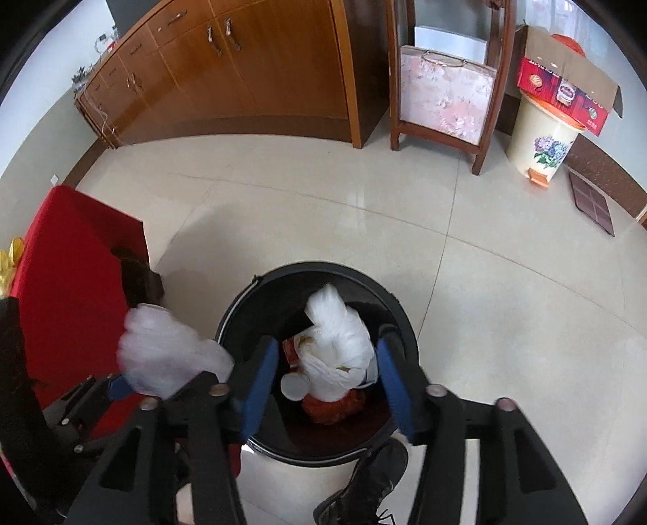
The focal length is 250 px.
camera to the point at (352, 226) longer than camera to the point at (270, 302)?
Answer: yes
What depth would a depth sensor at the camera report for the point at (228, 93)?
Answer: 68.1 centimetres
How far is the point at (430, 211) from where the picture was taken?
Answer: 59.3 centimetres
please estimate depth for the point at (451, 422)
Answer: 6.2 centimetres
If I'm looking through this camera, how far away is the point at (266, 178)?
Answer: 73.7 centimetres
Checking: how far is the point at (422, 440) from my camera right now?
Answer: 6.7 centimetres
